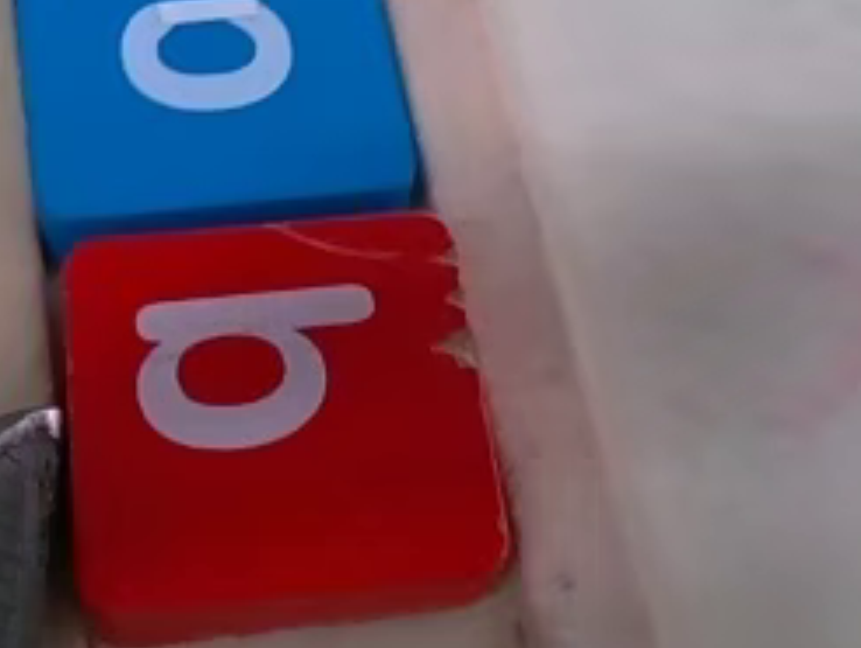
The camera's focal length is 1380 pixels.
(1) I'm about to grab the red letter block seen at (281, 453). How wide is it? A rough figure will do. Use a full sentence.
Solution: The real-world width of the red letter block seen at (281, 453) is close to 3 cm.
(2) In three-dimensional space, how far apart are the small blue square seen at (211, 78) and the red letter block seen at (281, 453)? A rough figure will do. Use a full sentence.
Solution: The 3D distance between the small blue square seen at (211, 78) and the red letter block seen at (281, 453) comes to 4 cm.
